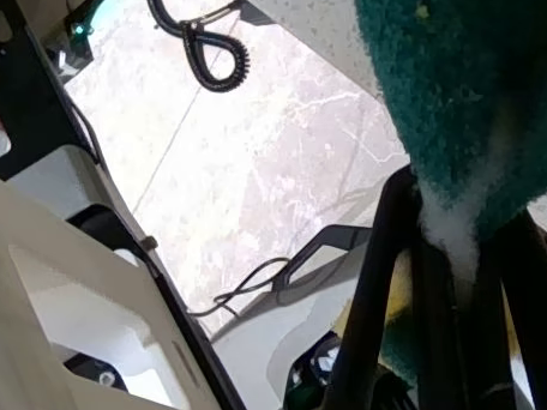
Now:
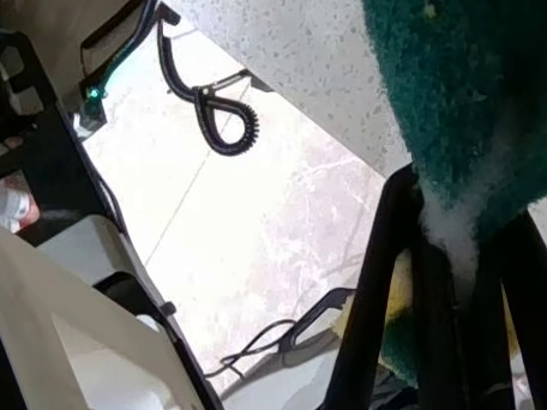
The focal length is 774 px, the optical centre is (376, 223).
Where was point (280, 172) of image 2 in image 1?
[271, 108]
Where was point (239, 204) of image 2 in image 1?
[230, 141]
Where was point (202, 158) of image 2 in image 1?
[191, 95]
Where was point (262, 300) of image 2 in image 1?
[255, 239]
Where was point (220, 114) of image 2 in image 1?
[209, 49]
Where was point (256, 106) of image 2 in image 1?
[246, 40]
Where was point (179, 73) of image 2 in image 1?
[166, 7]
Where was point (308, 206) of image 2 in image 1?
[301, 143]
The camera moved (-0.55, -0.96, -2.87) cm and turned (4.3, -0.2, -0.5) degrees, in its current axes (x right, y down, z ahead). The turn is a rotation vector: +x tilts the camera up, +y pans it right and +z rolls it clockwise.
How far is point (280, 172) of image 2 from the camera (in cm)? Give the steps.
Same point in image 1: (271, 108)
Lens distortion: small
Corrected for the turn = (271, 108) rotated by (-4.3, 0.2, 0.5) degrees = (275, 166)
Shift in y = 166 - 172 = -6 px, too small to triangulate
Depth ~ 164.3 cm
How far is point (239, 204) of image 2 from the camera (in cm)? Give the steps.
Same point in image 1: (230, 141)
Lens distortion: small
Corrected for the turn = (230, 141) rotated by (-4.3, 0.2, 0.5) degrees = (234, 198)
Shift in y = 198 - 204 = -6 px, too small to triangulate
Depth ~ 169.1 cm
